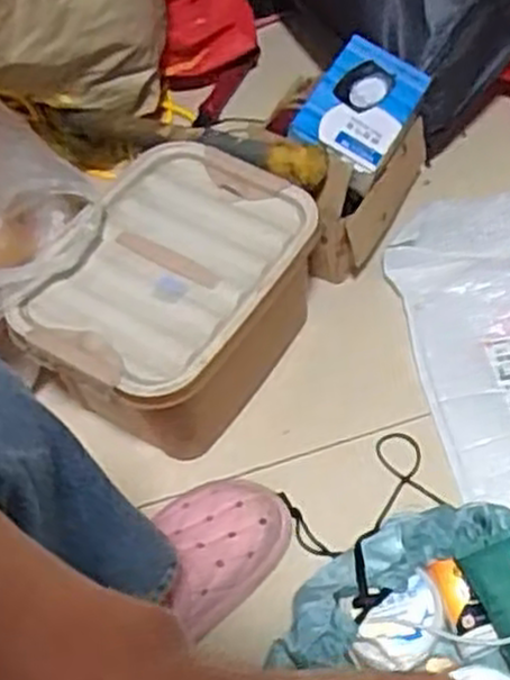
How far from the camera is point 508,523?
0.709 metres

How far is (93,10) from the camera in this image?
3.021ft

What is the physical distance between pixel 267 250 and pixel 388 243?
218 millimetres

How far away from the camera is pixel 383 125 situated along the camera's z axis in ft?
2.837

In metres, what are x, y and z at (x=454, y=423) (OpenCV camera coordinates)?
(0.207, 0.086, 0.841)

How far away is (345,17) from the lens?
113.9 cm

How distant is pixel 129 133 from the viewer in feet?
3.525

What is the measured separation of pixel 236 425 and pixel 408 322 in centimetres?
22.1

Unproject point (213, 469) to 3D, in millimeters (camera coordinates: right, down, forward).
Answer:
(-36, 129, 841)

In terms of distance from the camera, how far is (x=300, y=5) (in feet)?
3.893

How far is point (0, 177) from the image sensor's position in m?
0.845

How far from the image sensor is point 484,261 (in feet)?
3.077

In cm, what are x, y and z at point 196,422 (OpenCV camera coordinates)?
(-5.1, 7.9, 80.8)

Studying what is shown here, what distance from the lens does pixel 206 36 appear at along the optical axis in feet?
3.663
